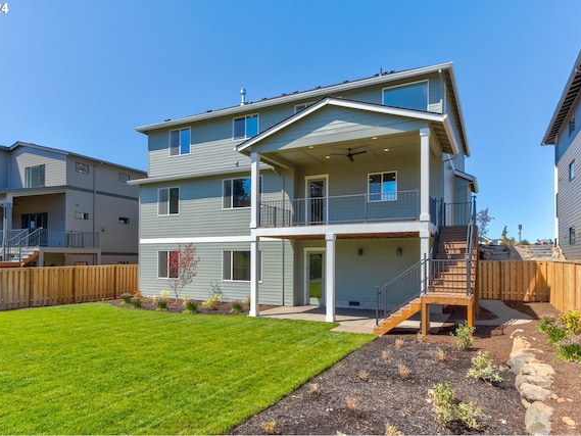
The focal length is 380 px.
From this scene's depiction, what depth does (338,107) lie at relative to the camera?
38.0 feet

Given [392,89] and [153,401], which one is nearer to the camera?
[153,401]

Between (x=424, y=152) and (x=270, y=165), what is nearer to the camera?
(x=424, y=152)

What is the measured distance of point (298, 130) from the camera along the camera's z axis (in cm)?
1223

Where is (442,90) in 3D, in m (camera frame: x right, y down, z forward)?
(5.02, -4.22, 12.49)

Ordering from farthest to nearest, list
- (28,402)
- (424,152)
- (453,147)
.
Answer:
(453,147) → (424,152) → (28,402)

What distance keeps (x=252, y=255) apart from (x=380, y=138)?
573 centimetres

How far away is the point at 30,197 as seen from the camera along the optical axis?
24.0 meters

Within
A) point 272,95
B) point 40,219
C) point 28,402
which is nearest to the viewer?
point 28,402

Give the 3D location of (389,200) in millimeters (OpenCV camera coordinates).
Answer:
(3535, -625, 13499)

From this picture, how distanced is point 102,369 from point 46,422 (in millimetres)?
2080

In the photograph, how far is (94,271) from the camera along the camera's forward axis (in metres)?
17.4

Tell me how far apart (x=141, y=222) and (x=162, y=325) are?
9174 millimetres

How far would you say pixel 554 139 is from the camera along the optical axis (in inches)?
890

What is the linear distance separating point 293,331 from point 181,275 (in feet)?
28.3

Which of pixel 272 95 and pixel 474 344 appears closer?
pixel 474 344

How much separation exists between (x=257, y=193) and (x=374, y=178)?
14.3ft

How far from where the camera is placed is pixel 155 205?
60.0 feet

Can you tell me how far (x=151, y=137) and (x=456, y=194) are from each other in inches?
598

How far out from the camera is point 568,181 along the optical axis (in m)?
19.1

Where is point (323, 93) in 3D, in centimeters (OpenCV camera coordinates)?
(124, -474, 1436)

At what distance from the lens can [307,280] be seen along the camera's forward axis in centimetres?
1513

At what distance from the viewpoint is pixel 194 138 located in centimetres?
1746
